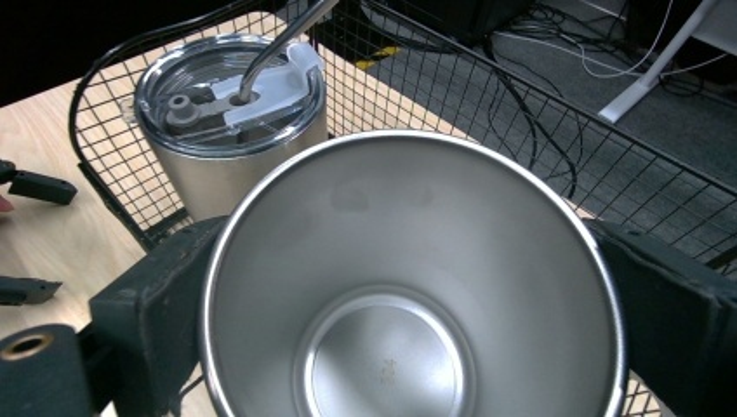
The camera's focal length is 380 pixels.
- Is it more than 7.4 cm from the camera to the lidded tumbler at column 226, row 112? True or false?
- true
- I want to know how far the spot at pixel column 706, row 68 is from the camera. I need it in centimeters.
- The spot at pixel column 706, row 68 sits about 160.1 cm away.
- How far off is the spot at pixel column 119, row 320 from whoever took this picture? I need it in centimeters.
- Roughly 5.4 cm.
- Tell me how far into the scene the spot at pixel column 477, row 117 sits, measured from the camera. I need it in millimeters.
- It's about 1445 mm away.
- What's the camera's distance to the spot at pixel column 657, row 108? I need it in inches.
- Close to 61.1 in.
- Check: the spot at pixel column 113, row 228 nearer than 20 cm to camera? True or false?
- false
